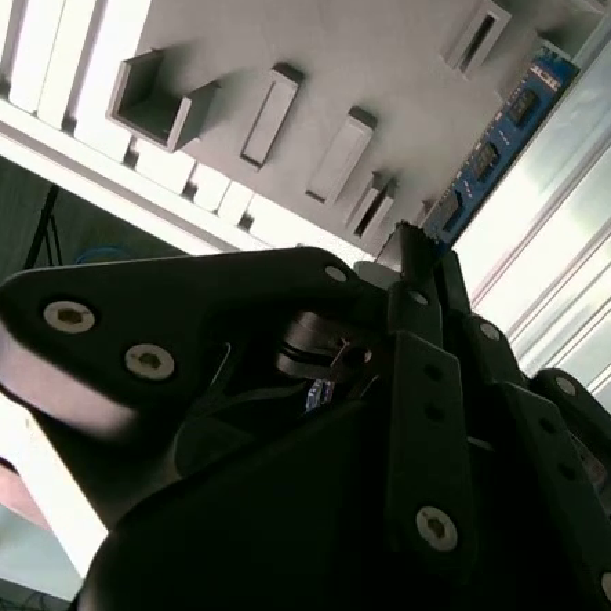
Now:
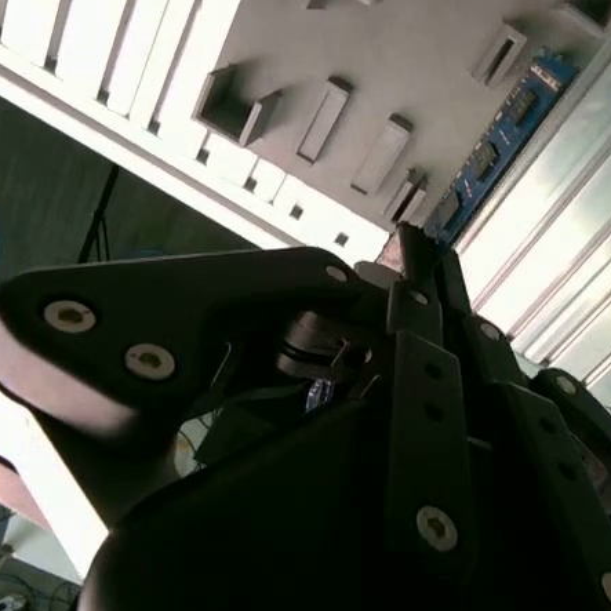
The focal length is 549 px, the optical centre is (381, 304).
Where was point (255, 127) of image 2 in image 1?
[186, 126]
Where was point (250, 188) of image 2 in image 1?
[189, 196]
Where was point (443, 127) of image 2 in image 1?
[412, 122]
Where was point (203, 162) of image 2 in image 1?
[131, 166]
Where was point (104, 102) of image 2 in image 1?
[4, 97]
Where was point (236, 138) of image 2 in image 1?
[163, 140]
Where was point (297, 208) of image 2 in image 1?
[246, 218]
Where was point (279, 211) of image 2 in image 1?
[225, 222]
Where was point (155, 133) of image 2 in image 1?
[70, 132]
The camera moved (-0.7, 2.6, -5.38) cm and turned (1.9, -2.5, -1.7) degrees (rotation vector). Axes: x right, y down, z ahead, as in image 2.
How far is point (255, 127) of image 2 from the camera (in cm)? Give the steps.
Match in image 1: (186, 126)
Lens distortion: small
Corrected for the turn = (186, 126) rotated by (-1.9, 2.5, 1.7) degrees = (219, 143)
Shift in x = 219 − 255 = -36 px
Pixels from centre = 219 − 381 = -162 px
Depth = (focal length × move right − pixels from centre × move ahead) / shift = (549 × (-0.7) − (-162) × (-5.38)) / (-36) = (-384.3 − 871.56) / (-36) = -1255.86 / (-36) = 34.9 cm
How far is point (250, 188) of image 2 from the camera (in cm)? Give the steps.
Match in image 1: (189, 196)
Lens distortion: small
Corrected for the turn = (189, 196) rotated by (-1.9, 2.5, 1.7) degrees = (219, 211)
Shift in x = 219 − 250 = -31 px
Pixels from centre = 219 − 381 = -162 px
Depth = (focal length × move right − pixels from centre × move ahead) / shift = (549 × (-0.7) − (-162) × (-5.38)) / (-31) = (-384.3 − 871.56) / (-31) = -1255.86 / (-31) = 40.5 cm
